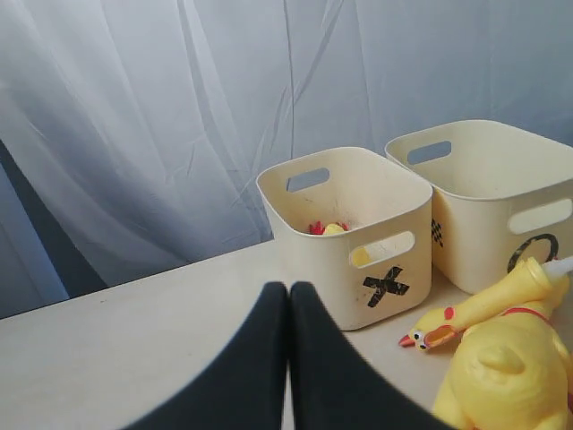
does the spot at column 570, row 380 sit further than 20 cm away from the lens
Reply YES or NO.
YES.
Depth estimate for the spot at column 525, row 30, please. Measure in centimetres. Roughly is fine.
83
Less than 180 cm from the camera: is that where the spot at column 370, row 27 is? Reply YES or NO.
YES.
